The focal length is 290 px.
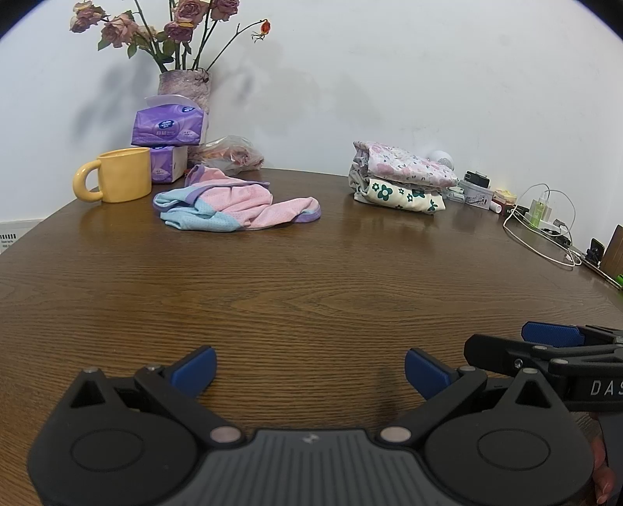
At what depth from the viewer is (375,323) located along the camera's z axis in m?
0.21

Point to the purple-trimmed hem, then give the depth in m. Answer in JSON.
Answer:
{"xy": [307, 216], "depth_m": 0.367}

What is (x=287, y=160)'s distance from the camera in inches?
27.85

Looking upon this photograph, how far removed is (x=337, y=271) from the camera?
267 millimetres

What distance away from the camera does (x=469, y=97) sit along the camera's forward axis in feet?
2.11

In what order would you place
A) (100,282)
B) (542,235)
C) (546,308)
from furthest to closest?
(542,235), (546,308), (100,282)

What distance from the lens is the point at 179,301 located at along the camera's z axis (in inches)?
7.72

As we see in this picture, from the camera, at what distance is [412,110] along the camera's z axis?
66.8 cm

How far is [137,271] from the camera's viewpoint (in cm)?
21.9

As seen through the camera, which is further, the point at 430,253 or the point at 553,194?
the point at 553,194

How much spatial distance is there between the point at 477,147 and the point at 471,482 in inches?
38.08

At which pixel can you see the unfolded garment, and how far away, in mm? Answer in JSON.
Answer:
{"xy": [233, 206], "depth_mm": 333}

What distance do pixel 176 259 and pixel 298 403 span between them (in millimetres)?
177

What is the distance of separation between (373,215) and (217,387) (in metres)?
0.38

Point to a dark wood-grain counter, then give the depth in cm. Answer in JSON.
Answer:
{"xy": [311, 280], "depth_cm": 24.7}

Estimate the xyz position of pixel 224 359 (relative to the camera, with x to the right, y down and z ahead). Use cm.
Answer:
(-5.0, 4.6, 15.8)

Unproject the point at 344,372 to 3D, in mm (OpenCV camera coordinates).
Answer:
(19, 54, 163)

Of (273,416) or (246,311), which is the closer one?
(273,416)

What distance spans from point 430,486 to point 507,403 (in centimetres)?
4.0

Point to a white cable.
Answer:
[548, 255]

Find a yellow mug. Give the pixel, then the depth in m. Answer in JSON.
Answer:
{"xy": [116, 179], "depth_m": 0.348}

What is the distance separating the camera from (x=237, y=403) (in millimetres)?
134
